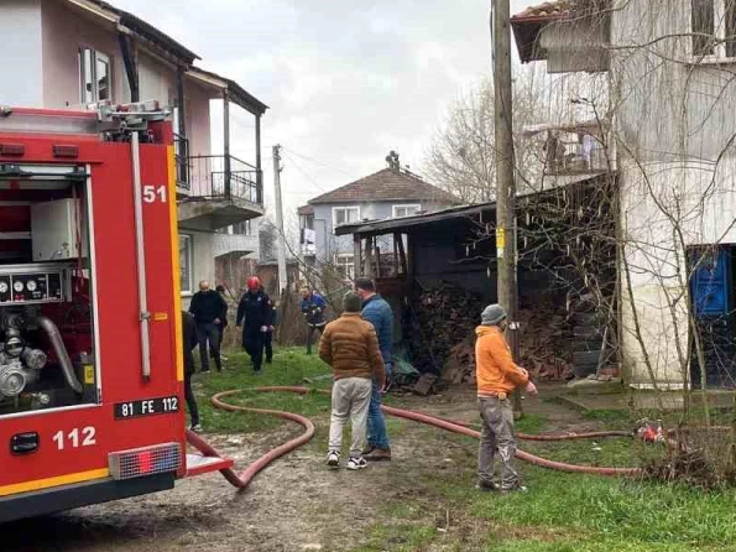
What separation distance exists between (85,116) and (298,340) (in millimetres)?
22296

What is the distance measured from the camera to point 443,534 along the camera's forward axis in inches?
300

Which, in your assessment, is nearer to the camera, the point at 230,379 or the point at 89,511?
the point at 89,511

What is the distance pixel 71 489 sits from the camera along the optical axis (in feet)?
23.1

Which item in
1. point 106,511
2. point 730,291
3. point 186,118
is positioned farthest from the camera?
point 186,118

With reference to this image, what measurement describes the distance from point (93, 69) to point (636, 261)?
1110 centimetres

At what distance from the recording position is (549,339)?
1719 centimetres

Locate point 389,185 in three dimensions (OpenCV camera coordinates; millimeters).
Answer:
(1321, -5683, 66632)

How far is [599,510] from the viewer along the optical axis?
25.3ft

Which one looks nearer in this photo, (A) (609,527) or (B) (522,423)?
(A) (609,527)

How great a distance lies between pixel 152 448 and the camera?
7440 mm

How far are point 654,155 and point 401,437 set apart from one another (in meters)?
4.24

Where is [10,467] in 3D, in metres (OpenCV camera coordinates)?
(-2.26, 1.21, 6.79)

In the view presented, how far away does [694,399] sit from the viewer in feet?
39.1

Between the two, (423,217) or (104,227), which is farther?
(423,217)

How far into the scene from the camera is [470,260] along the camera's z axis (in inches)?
736

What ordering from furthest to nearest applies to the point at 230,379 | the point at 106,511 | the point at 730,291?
the point at 230,379 > the point at 730,291 > the point at 106,511

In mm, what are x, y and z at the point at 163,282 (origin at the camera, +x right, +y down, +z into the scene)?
(-1442, 48, 7555)

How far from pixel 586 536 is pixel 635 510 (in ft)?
1.89

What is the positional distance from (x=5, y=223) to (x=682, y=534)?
16.9 feet

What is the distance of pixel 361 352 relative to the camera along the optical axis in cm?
1013

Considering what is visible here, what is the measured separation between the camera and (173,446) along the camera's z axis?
24.8 ft

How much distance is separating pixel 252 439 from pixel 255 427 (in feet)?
2.88
